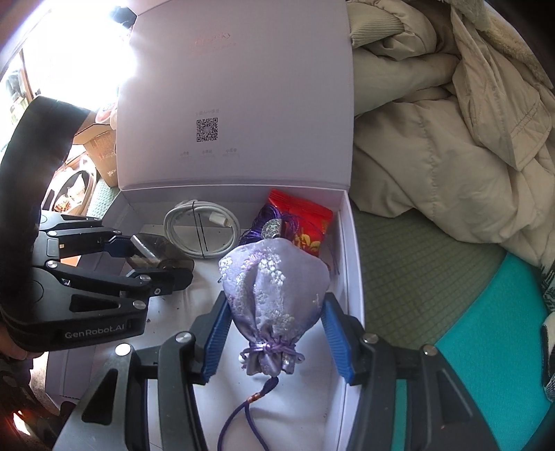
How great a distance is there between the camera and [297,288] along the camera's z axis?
0.104 m

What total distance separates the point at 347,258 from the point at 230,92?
153mm

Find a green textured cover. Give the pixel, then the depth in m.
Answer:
(409, 277), 0.173 m

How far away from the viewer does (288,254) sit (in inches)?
4.46

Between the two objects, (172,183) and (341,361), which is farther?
(172,183)

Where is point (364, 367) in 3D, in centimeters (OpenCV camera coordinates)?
(3.2, 4.6, 6.2)

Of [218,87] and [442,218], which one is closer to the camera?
[218,87]

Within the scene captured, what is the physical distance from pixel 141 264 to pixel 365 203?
0.221 m

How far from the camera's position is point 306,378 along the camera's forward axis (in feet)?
0.420

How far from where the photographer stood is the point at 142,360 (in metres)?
0.061

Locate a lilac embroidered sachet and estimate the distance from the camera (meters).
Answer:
(273, 295), 0.100 meters

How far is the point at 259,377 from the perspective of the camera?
0.429 ft

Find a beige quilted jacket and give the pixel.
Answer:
[451,138]

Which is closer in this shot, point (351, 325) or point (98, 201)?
point (351, 325)

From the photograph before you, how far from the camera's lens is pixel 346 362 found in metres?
0.067

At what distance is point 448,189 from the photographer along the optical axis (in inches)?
6.40

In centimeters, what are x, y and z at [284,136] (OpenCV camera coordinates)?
(0.7, -7.7, 14.6)

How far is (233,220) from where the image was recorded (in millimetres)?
178

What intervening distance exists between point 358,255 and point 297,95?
0.400 feet

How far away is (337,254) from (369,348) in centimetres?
10.0

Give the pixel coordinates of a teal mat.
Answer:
(486, 329)
